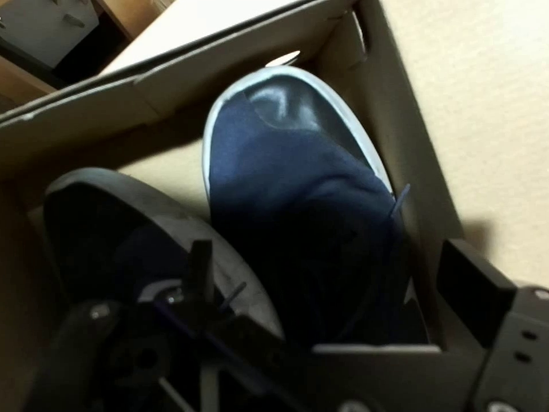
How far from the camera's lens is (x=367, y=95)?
23.8 centimetres

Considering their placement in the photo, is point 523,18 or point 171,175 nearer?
point 523,18

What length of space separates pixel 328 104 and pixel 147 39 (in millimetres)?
144

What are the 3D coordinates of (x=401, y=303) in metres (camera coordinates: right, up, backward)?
(0.063, -0.049, -0.213)

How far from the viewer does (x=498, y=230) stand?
0.183m

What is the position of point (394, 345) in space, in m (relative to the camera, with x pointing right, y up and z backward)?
(0.058, -0.067, -0.206)

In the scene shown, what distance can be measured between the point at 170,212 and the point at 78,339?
0.129 m

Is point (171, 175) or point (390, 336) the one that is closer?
point (390, 336)

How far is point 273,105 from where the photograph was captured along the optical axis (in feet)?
0.700

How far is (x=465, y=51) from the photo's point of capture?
174 millimetres

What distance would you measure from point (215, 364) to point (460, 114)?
0.474 feet

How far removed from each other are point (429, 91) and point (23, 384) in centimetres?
23.6

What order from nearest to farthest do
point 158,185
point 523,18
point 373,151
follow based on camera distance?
point 523,18, point 373,151, point 158,185

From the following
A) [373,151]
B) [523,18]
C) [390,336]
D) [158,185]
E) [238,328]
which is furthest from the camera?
[158,185]

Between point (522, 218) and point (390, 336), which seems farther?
point (390, 336)

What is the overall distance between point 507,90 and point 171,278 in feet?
0.574

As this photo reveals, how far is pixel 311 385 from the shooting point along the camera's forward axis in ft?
0.246

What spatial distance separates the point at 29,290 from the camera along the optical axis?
0.248 meters

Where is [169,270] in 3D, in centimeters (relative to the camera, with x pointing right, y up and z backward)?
(-5.5, -3.4, -21.7)

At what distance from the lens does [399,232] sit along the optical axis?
0.225 metres

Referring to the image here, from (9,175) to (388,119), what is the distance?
234 millimetres

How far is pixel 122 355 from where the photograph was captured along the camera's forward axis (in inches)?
4.26

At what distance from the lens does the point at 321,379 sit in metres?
0.077
